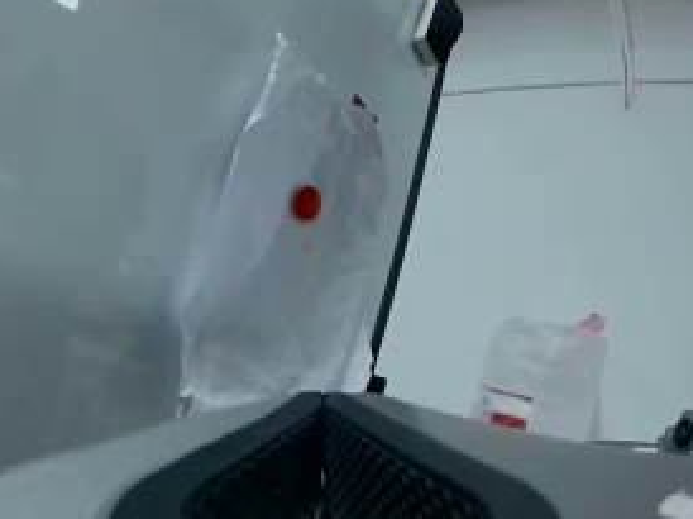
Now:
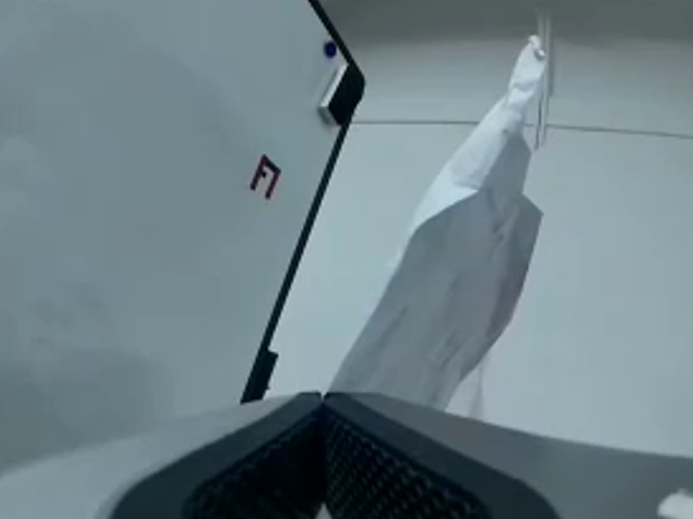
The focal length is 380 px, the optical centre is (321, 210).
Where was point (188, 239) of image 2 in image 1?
[261, 215]
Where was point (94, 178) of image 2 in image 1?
[100, 108]
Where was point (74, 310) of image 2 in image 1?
[75, 341]
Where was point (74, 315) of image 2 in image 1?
[76, 350]
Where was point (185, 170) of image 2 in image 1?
[251, 106]
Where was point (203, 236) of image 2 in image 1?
[283, 211]
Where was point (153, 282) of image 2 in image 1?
[209, 286]
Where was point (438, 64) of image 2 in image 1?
[501, 27]
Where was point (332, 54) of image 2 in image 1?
out of view
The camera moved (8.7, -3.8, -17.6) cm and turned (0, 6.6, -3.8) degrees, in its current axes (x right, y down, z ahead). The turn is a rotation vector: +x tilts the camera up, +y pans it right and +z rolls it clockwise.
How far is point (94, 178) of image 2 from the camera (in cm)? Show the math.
Match in image 1: (100, 108)
Lens distortion: too large to triangulate
Estimated depth ~ 36.8 cm
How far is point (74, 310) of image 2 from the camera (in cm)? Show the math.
Match in image 1: (75, 341)
Lens distortion: too large to triangulate
Estimated depth ~ 35.8 cm
